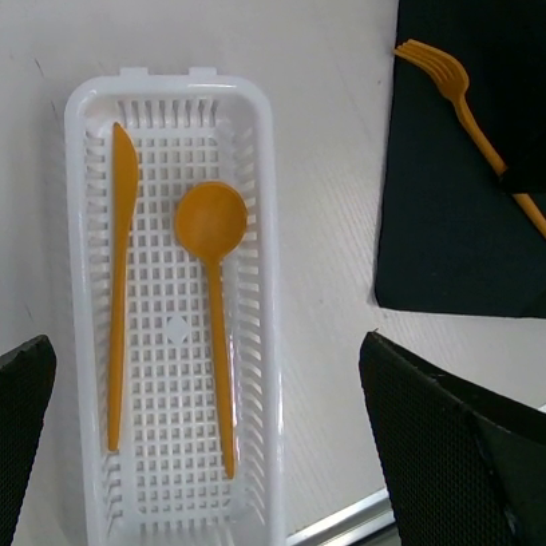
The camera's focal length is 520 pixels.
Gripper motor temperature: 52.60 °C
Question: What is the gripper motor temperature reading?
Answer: 52.60 °C

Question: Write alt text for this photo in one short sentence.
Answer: An orange knife and spoon lie in a white plastic basket, with an orange fork on a black cloth nearby.

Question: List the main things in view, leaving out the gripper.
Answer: Knife, spoon, fork, white basket, black cloth

Question: Suppose you drive the end effector forward by 10 cm. Would you still come up short of the basket at (270, 359)?
Answer: no

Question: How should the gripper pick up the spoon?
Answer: Grip it gently by the handle

